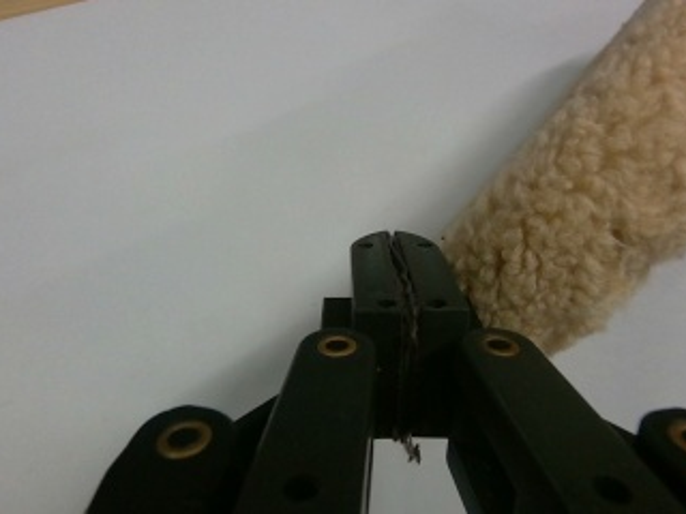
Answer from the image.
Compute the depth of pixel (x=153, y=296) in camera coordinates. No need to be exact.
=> about 0.18 m
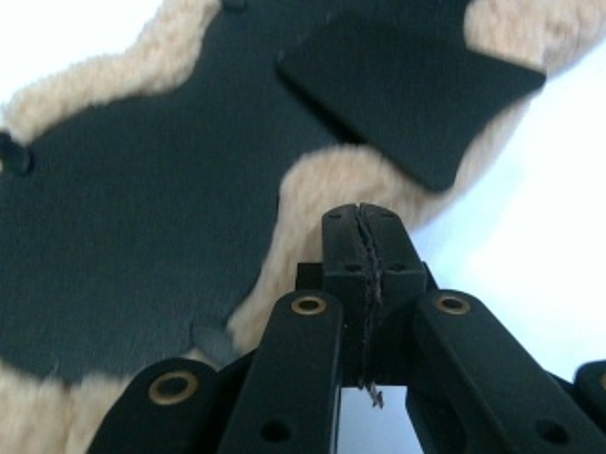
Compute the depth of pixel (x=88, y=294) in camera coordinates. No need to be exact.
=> about 0.13 m
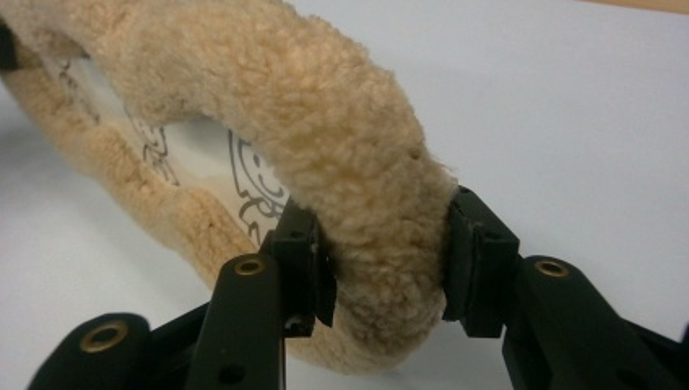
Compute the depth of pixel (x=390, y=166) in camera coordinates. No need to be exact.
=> about 0.08 m
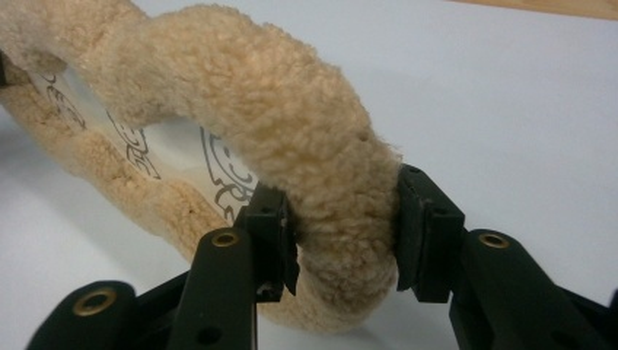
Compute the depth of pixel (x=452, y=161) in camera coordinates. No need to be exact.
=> about 0.20 m
